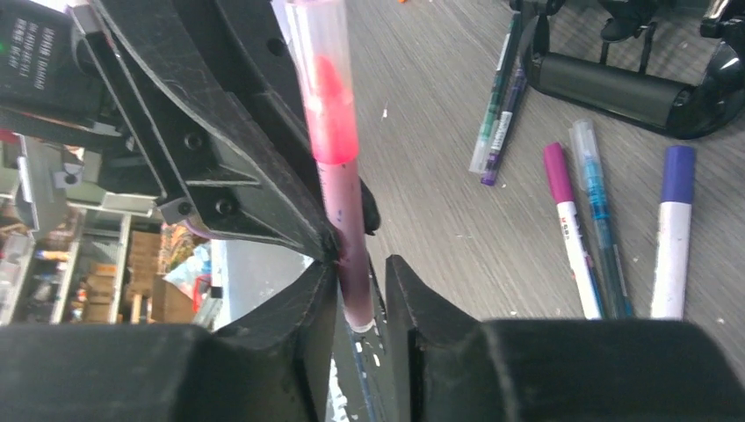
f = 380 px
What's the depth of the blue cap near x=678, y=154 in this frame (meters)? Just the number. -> 0.195
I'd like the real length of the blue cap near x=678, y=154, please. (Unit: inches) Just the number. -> 1.1
